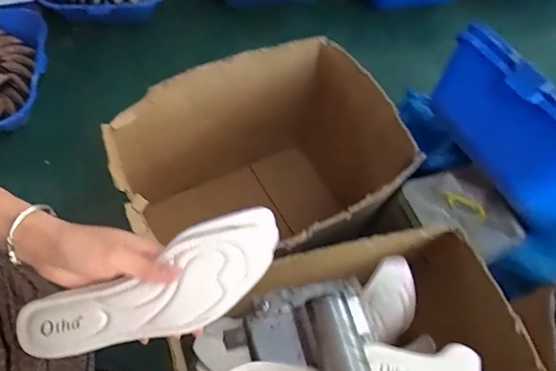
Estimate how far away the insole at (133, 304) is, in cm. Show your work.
Edges: (22, 349), (278, 230)
Physical span ≈ 23.8 cm
Span in pixels = √((278 - 22)² + (349 - 230)²) = 282 px
Focal length ≈ 440 px
Distance = focal length · physical span / span in pixels = 440 · 23.8 / 282 = 37.1 cm
